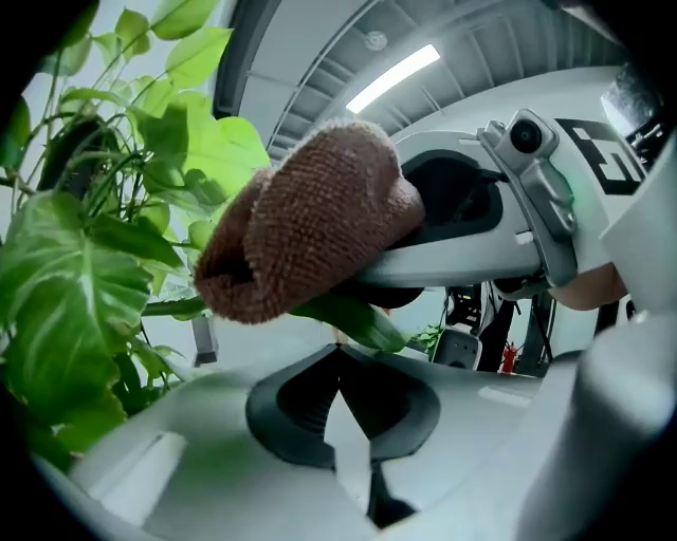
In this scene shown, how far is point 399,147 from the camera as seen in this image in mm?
95

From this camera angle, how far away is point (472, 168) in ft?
0.262

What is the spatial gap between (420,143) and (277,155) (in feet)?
11.700

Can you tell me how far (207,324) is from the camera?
1521 mm

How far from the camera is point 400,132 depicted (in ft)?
6.800

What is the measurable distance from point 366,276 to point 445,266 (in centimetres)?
4.2

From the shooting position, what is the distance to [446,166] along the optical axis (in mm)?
89

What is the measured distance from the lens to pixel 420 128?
5.853 ft

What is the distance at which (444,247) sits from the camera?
74 millimetres

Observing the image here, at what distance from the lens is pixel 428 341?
137.1 centimetres

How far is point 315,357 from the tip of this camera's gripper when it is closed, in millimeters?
45

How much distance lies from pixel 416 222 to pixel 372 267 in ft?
0.110

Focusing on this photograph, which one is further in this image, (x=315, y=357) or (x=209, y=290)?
(x=315, y=357)

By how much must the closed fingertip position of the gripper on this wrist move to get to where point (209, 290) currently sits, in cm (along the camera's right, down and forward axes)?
(-4.3, -4.7, -7.3)

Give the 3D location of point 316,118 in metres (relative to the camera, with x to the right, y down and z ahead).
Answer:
(-0.322, -2.212, 1.856)

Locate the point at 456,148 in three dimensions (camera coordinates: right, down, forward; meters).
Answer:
(0.083, -0.084, 0.082)

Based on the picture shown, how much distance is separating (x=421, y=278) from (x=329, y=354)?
0.198 ft

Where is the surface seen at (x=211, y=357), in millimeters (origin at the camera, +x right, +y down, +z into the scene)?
(-1571, 1125, 1499)

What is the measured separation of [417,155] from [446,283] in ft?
0.285

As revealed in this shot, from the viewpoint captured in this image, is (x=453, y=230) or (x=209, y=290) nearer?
(x=209, y=290)

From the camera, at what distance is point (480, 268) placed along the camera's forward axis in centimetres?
6.5

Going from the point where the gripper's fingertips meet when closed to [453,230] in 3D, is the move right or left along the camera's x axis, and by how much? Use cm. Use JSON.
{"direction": "right", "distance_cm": 5.4}

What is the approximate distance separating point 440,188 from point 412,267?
7.5cm
